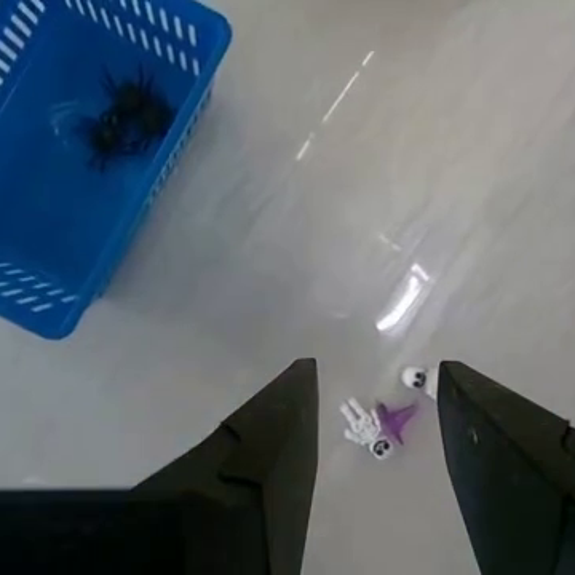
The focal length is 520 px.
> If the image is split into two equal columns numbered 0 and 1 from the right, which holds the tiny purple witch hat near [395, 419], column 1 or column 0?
Column 0
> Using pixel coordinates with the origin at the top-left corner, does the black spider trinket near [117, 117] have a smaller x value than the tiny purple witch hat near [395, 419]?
Yes
